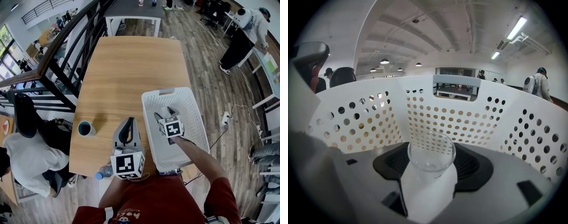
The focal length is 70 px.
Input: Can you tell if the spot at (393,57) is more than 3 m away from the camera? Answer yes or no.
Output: Yes
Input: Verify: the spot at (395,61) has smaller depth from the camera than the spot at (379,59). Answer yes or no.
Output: No
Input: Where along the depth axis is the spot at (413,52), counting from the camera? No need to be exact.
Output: 4.7 m
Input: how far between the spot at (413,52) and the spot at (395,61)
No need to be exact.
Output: 2.0 m
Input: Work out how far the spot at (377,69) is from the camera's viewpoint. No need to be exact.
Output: 4.8 m
